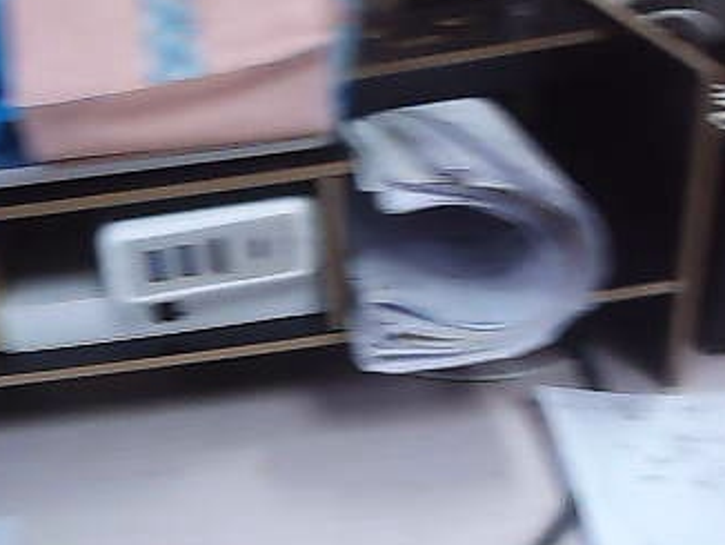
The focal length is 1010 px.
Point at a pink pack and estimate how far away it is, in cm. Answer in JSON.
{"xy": [179, 21], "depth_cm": 32.7}
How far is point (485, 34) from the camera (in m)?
0.44
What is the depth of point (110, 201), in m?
0.35
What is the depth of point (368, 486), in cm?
36.7
